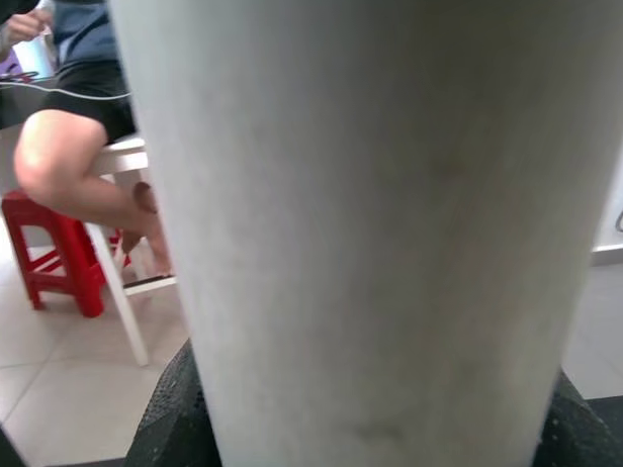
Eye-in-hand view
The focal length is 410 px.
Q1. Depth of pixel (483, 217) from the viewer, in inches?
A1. 1.9

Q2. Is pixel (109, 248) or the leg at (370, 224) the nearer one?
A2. leg at (370, 224)

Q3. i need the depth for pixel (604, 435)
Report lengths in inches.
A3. 2.4

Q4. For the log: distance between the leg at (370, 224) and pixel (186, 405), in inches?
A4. 1.6

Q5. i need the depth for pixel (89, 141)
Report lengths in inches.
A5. 33.3

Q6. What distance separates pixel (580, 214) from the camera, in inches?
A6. 2.0

